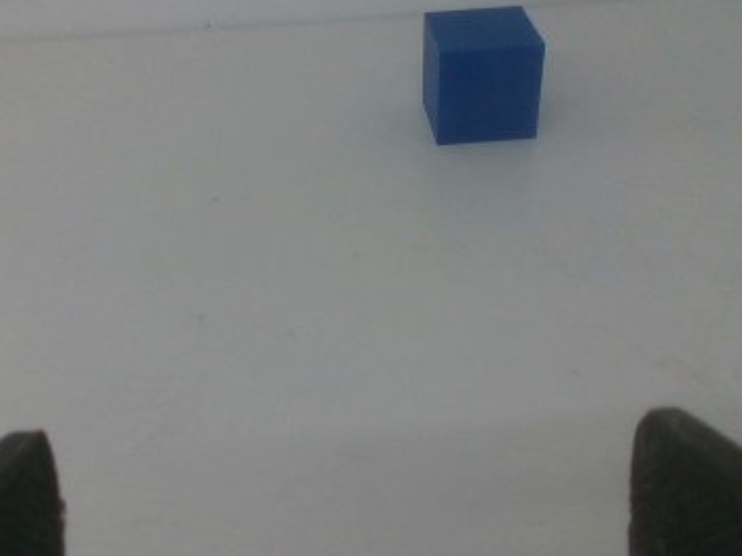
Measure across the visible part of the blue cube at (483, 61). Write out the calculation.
Physical span ≈ 6.6 cm
Edge pixels: (483, 9), (483, 142)
Span in the image = 142 − 9 = 133 px
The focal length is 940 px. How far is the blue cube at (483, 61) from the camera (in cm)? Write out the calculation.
Depth = focal length × physical span / span in the image = 940 × 6.6 / 133 = 46.6 cm
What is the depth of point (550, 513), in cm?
28.5
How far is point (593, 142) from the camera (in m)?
0.47
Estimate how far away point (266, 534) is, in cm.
28.5
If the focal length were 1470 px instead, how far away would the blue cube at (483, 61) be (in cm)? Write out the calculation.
Depth = focal length × physical span / span in the image = 1470 × 6.6 / 133 = 72.9 cm
